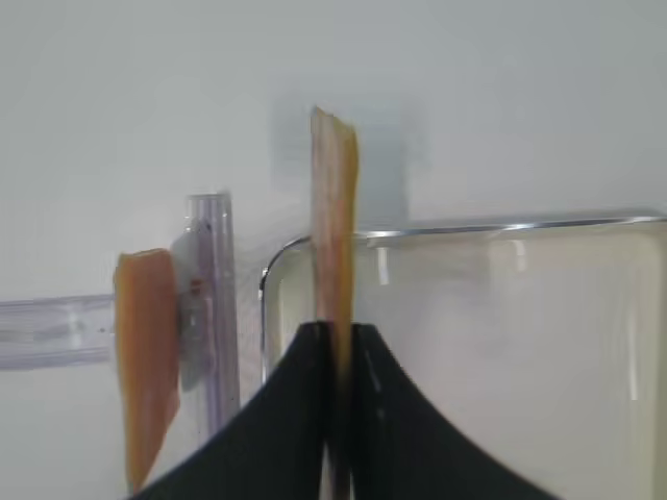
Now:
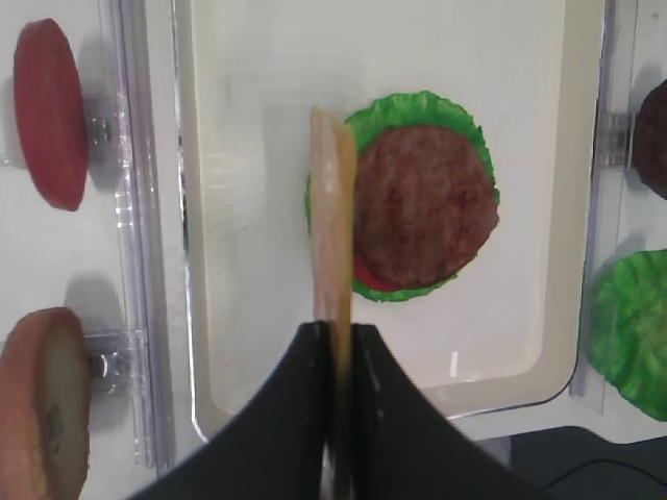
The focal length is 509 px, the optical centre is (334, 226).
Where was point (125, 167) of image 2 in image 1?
out of view
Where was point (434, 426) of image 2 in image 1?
on the gripper
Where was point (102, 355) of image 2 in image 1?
out of view
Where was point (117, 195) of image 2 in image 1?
out of view
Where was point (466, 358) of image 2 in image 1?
out of view
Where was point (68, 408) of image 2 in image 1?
out of view
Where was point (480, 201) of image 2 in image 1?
out of view
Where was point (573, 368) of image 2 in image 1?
out of view
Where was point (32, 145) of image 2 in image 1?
out of view
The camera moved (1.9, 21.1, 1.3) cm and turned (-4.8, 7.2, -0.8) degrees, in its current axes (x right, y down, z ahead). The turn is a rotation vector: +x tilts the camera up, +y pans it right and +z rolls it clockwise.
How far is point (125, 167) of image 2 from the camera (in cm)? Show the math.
Same point in image 1: out of view, so can't triangulate
Depth ~ 27.7 cm
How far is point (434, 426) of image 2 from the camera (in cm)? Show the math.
Same point in image 1: it moves with the camera, so can't triangulate
Depth ~ 7.6 cm
